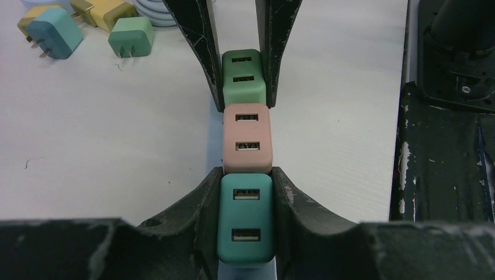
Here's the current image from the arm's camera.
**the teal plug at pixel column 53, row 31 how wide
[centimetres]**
Roughly 4.9 centimetres.

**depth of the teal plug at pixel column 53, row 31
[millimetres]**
It's about 286 millimetres away.

